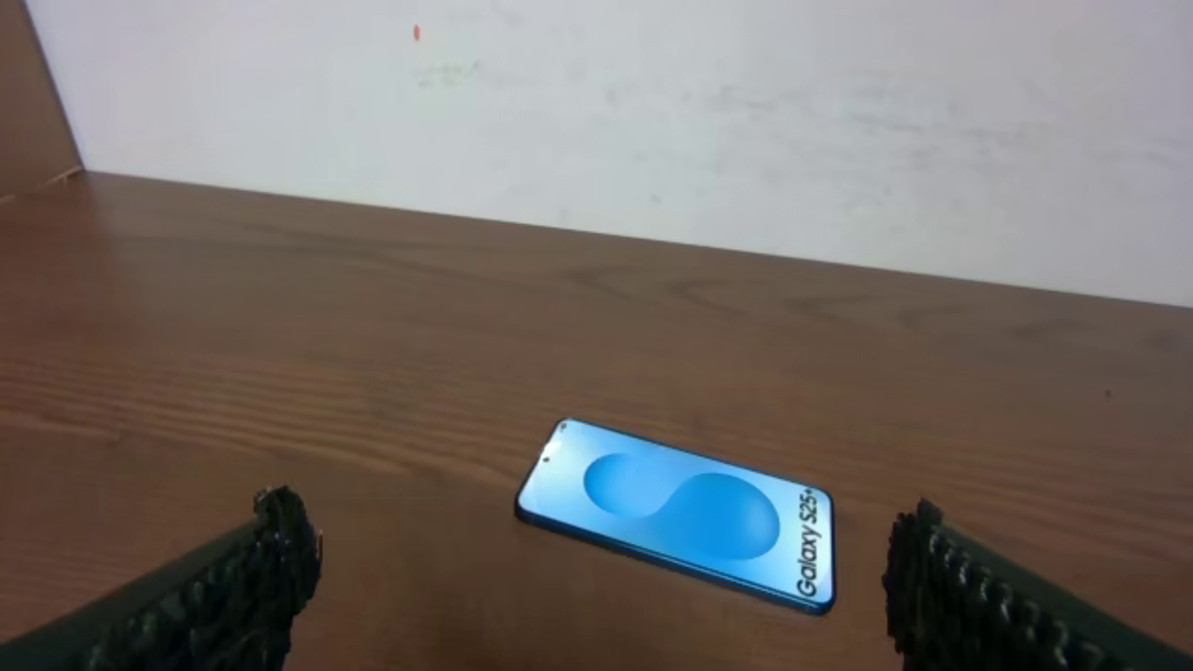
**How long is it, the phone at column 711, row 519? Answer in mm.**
157 millimeters

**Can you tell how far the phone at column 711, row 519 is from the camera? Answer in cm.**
30.8 centimeters

